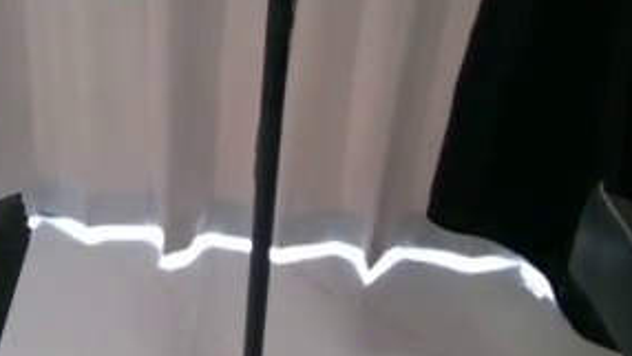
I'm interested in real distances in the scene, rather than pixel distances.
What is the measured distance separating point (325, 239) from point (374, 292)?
6.58 inches

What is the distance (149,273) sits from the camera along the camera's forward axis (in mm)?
1379

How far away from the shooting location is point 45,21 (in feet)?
4.275

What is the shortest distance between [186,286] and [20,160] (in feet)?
1.429

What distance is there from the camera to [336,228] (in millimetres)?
1530

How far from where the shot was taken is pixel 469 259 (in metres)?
1.564

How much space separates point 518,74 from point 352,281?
717 mm

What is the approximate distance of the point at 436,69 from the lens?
4.662 feet

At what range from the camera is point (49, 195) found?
1470 millimetres

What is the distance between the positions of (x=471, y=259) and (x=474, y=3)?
0.532 metres

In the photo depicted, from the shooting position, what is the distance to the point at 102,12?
1.297 meters

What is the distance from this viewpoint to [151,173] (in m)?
1.434

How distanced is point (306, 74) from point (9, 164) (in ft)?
2.051

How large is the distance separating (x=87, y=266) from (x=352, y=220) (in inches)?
21.67

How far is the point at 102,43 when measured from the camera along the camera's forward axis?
132.2 cm

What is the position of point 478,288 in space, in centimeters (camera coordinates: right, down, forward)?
(32.9, 23.1, 149.9)

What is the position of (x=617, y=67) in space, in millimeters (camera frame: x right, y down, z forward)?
(295, -107, 749)

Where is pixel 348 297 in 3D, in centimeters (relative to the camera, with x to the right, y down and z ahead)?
(6.0, 23.7, 140.9)
